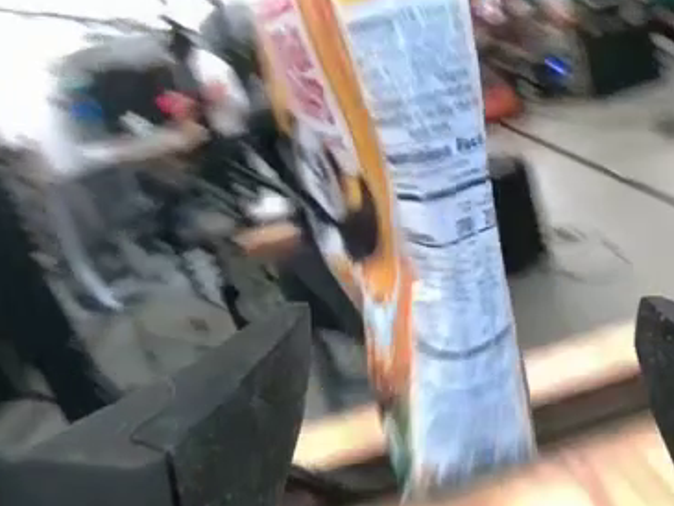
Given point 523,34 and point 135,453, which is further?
point 523,34

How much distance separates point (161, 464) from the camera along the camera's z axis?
0.060 meters

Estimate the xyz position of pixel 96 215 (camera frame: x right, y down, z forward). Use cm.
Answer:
(-134.6, -22.0, 357.5)

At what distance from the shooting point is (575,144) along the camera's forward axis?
4.820m

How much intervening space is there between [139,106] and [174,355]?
1870 millimetres

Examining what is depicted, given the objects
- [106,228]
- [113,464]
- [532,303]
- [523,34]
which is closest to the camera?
[113,464]

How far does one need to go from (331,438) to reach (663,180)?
3.461m

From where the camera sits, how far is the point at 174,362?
3.223 m

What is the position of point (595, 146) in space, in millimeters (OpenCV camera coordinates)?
(2113, -867, 4644)

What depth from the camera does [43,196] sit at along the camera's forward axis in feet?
11.834

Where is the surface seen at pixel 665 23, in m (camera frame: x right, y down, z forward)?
(3.007, -2.107, 5.068)

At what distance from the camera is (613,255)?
2860 millimetres

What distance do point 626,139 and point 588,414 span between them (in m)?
4.519

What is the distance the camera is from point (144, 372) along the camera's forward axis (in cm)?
324.7

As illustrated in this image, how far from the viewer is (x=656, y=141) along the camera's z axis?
4.268 metres

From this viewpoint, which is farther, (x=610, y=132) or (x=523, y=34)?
(x=523, y=34)

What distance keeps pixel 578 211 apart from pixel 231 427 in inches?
149.72

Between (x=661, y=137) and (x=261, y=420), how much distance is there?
16.410 feet

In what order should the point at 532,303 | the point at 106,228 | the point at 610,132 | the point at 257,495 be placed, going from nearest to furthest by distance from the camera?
the point at 257,495, the point at 532,303, the point at 106,228, the point at 610,132

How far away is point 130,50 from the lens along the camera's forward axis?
438.7cm

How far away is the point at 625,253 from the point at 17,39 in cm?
423.0

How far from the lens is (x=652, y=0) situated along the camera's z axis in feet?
16.473

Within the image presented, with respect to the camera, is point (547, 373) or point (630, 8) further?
point (630, 8)
